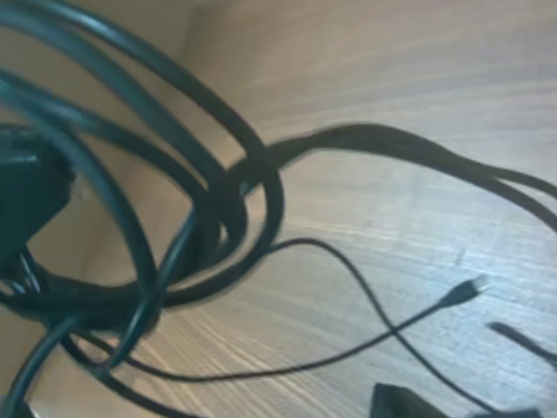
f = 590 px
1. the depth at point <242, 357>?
60 centimetres
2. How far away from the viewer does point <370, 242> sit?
53 centimetres
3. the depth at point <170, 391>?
67 centimetres
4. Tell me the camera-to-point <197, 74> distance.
97 centimetres
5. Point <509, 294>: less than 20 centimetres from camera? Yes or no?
No
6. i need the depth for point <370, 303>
50 centimetres
